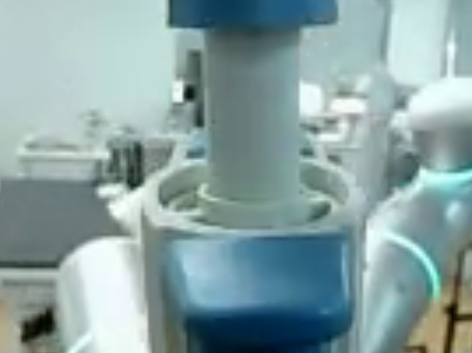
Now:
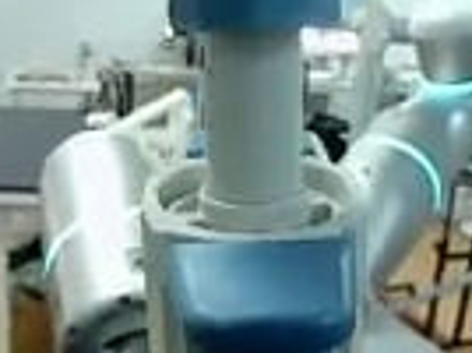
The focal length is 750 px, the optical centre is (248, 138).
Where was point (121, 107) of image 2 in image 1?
[131, 178]
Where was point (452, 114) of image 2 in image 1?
[449, 204]
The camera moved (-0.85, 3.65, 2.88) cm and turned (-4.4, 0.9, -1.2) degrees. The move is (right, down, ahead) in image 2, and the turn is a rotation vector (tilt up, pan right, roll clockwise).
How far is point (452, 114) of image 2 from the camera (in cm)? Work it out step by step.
Match in image 1: (449, 204)
Lens distortion: too large to triangulate
Estimated depth ~ 75.1 cm
